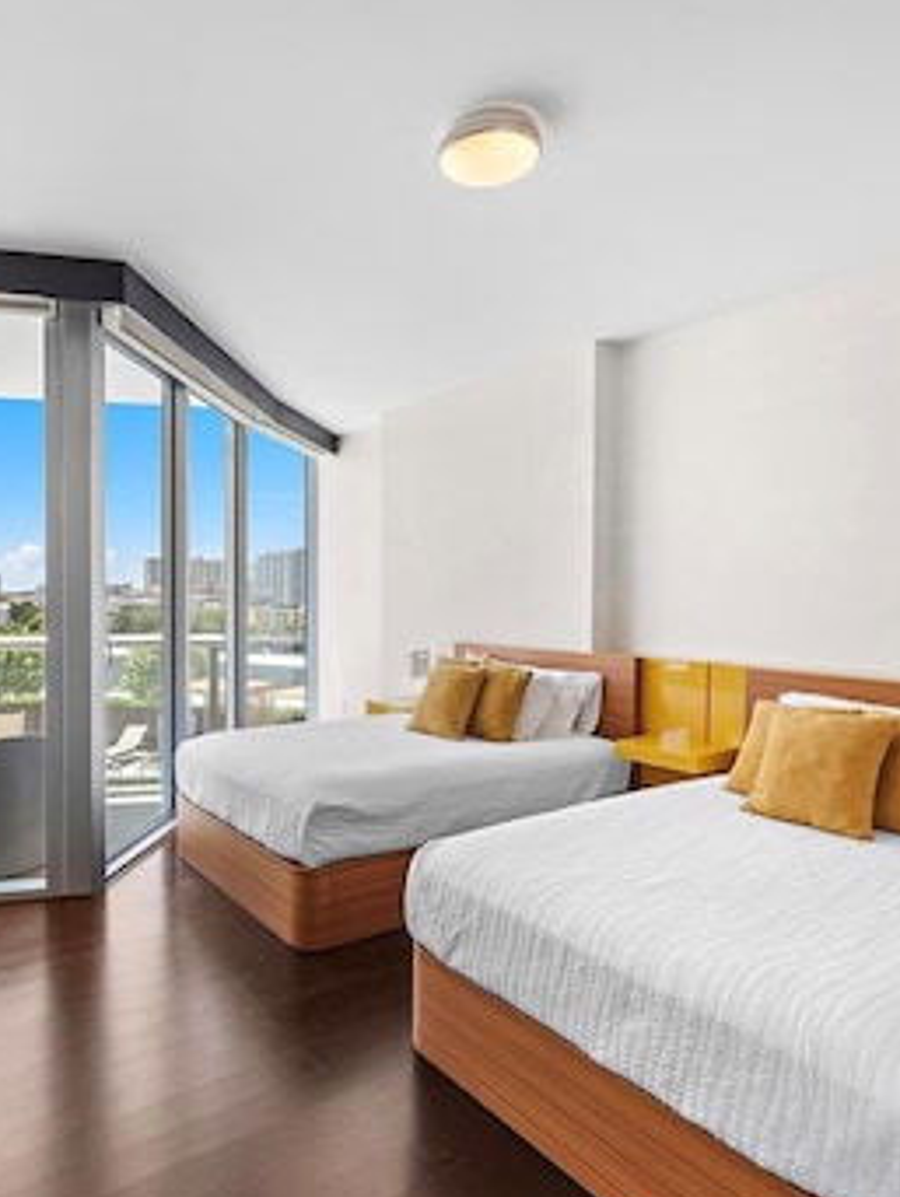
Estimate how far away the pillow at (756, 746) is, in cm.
290.0
